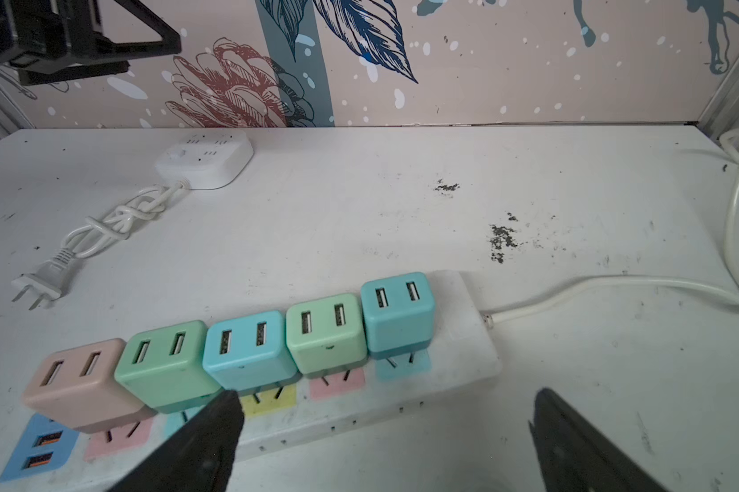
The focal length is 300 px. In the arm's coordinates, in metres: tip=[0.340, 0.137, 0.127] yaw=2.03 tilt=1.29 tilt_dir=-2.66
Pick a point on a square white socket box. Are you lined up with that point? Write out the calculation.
Square white socket box: at (211, 154)
Spot straight below the gripper: (400, 481)
Gap right in the image: about -0.227 m
Gap up in the image: about 0.308 m
Image right, in the arm's axes = (cos(yaw), sin(yaw)) = (cos(2.03), sin(2.03)) = (-0.443, 0.896)
Image up, in the arm's axes = (-sin(yaw), cos(yaw)) = (-0.896, -0.443)
Move = gap right * image right + gap up * image up = -0.227 * (-0.443, 0.896) + 0.308 * (-0.896, -0.443) = (-0.175, -0.340) m
New position = tip + move = (0.340, 0.137) + (-0.175, -0.340) = (0.165, -0.203) m
Distance to move = sqrt((-0.175)^2 + (-0.340)^2) = 0.382 m
Lined up (within 0.02 m)? 0.382 >= 0.02, so no
